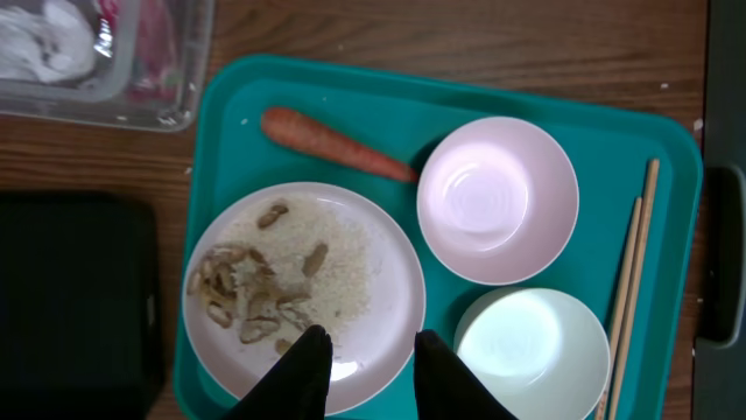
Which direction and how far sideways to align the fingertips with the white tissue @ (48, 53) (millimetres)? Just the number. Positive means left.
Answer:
218
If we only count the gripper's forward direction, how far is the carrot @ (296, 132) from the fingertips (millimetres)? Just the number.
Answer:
203
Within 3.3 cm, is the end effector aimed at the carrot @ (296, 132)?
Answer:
no
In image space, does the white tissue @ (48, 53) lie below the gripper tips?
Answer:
no
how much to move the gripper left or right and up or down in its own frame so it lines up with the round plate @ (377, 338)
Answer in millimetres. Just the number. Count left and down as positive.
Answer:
(-3, 162)
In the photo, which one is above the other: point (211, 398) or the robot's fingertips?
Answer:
the robot's fingertips
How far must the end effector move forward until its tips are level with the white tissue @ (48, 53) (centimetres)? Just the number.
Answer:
20.1
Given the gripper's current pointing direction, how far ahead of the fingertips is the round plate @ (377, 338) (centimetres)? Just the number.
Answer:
16.5
